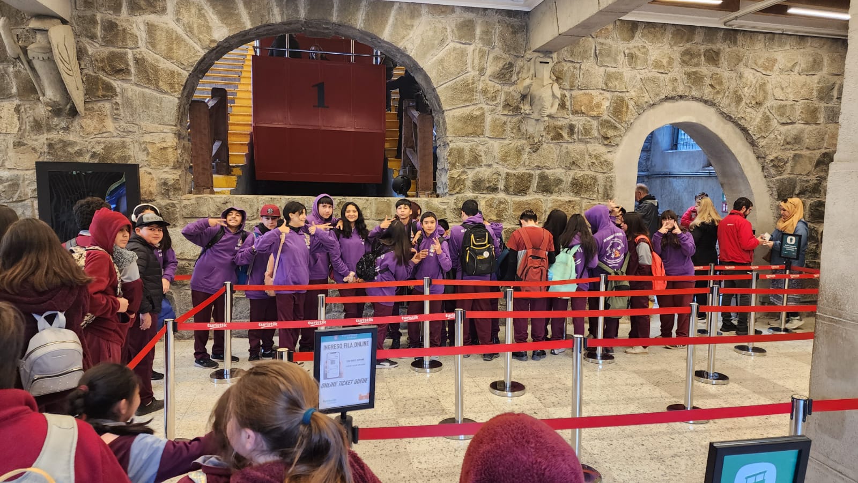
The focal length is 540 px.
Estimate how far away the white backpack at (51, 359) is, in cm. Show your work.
Edges: (51, 311), (51, 394)
Real span: about 36.3 cm
Span in the image = 394 - 311 = 83 px
Depth = focal length * real span / span in the image = 540 * 36.3 / 83 = 236.2 cm
